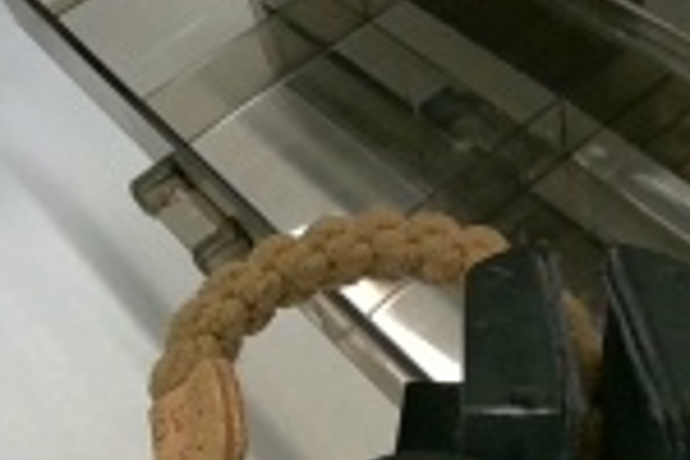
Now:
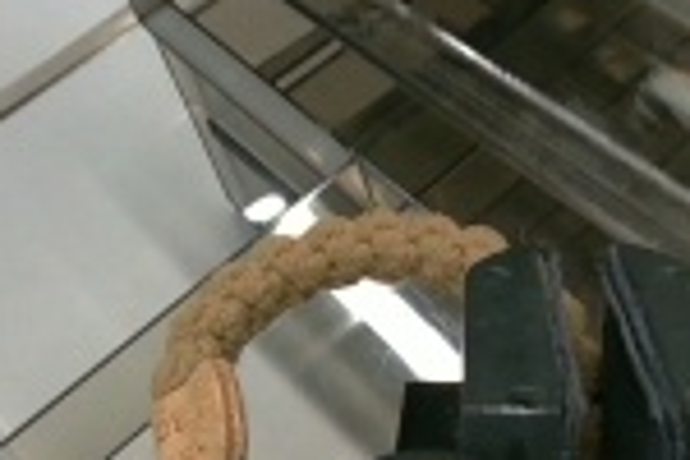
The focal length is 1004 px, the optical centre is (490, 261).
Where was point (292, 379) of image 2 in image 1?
[315, 184]
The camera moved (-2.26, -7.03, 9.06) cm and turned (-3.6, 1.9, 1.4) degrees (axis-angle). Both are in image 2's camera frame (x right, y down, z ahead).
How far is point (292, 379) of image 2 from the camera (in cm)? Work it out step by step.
Match in image 1: (315, 184)
Lens distortion: small
Without the rotation = (315, 184) rotated by (3.6, -1.9, -1.4) degrees = (277, 124)
Shift in y = 124 - 379 = -255 px
Pixels from centre = 124 - 261 = -137 px
Depth = (focal length · move down - pixels from centre · move ahead) / shift = (1004 · (-7.03) - (-137) · 9.06) / (-255) = (-7058.12 - (-1241.22)) / (-255) = -5816.9 / (-255) = 22.8 cm
